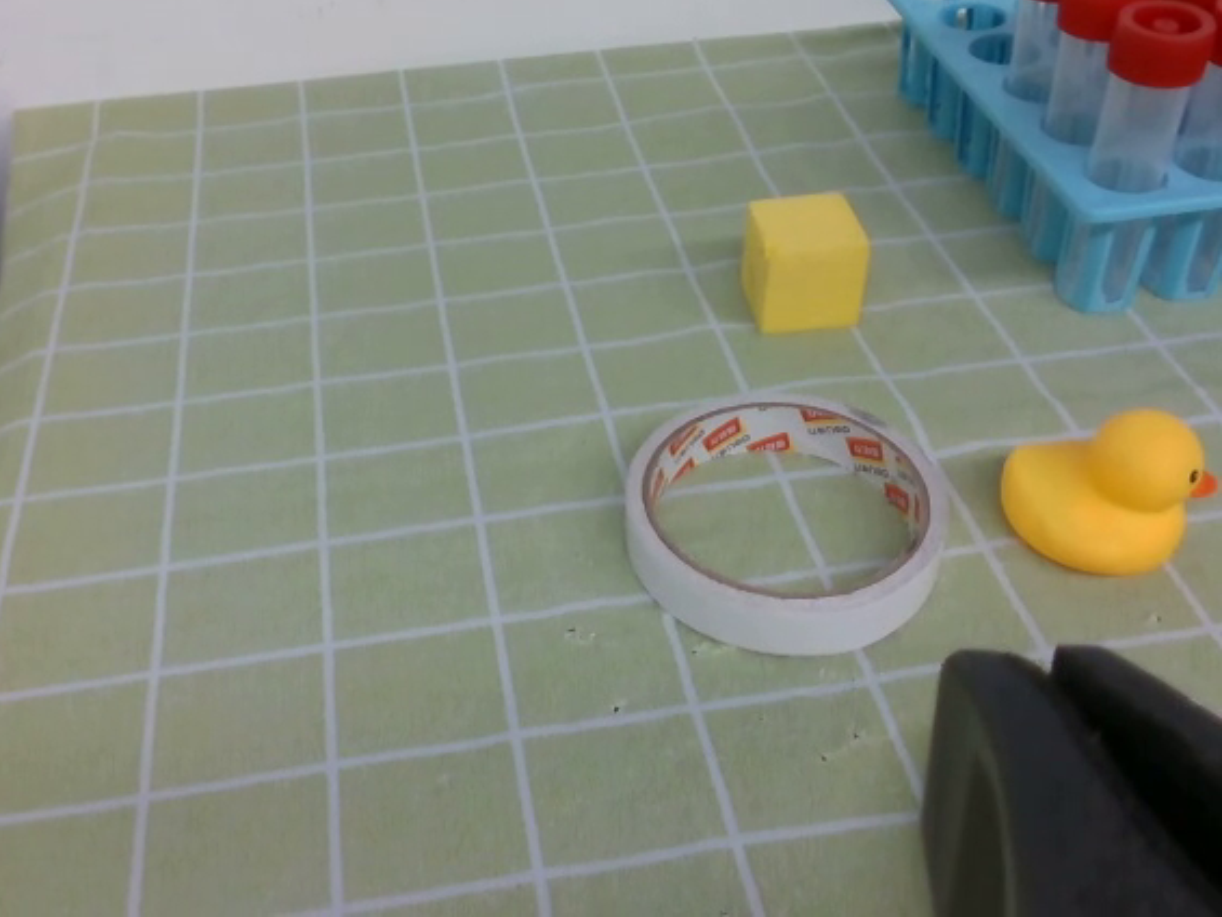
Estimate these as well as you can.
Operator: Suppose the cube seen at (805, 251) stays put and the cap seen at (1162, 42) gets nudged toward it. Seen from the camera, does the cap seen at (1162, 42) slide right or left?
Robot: left
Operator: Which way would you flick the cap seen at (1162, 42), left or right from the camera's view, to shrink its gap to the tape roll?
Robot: left
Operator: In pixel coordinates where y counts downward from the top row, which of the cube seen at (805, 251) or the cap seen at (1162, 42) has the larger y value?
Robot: the cube
